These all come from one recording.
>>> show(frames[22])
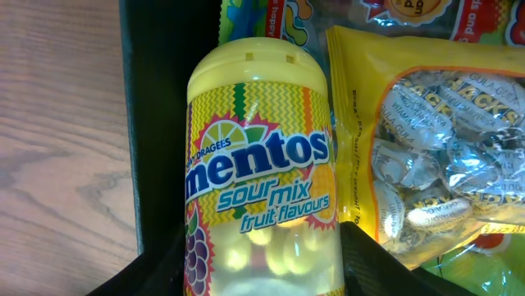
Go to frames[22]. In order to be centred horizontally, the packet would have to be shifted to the left.
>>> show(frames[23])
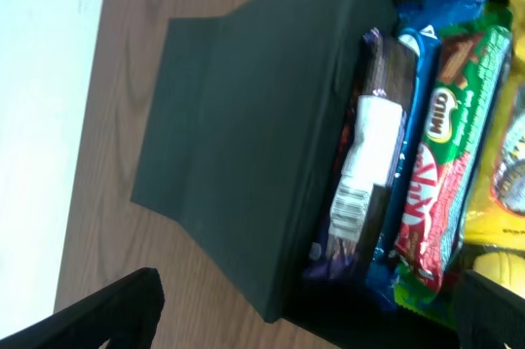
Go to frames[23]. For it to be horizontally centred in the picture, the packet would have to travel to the left.
